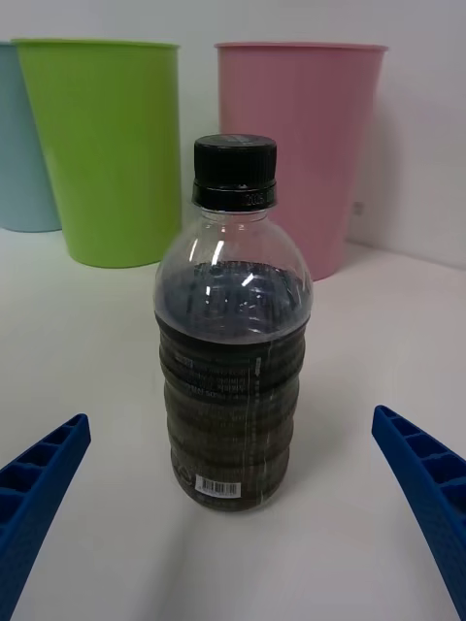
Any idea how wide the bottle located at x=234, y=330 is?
Roughly 2.3 inches

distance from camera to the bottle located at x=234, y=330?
Roughly 5.6 inches

